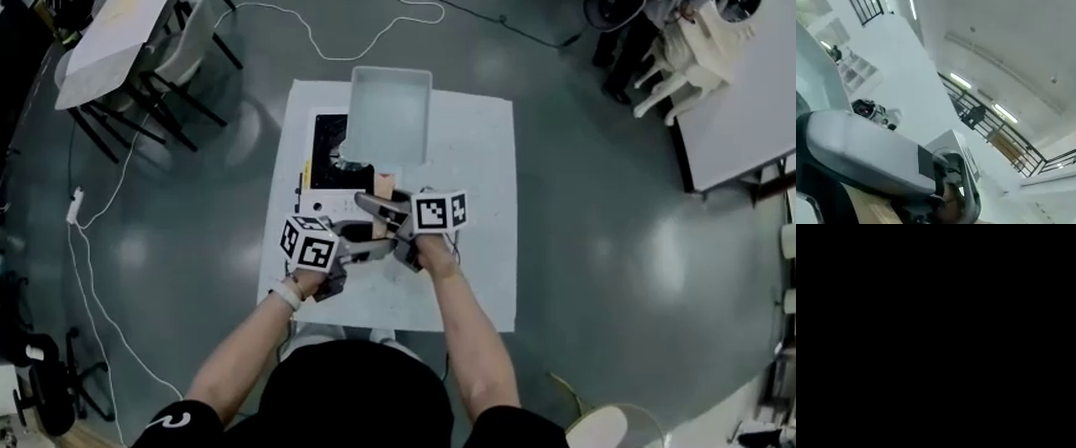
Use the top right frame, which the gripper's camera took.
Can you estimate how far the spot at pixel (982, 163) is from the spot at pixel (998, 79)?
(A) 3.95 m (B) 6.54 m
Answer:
(A) 3.95 m
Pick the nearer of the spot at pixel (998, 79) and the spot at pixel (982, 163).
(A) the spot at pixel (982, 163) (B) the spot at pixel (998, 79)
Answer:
(A) the spot at pixel (982, 163)
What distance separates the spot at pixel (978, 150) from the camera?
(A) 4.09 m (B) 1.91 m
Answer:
(A) 4.09 m
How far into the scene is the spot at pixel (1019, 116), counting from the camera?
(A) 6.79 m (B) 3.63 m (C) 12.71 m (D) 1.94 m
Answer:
(A) 6.79 m
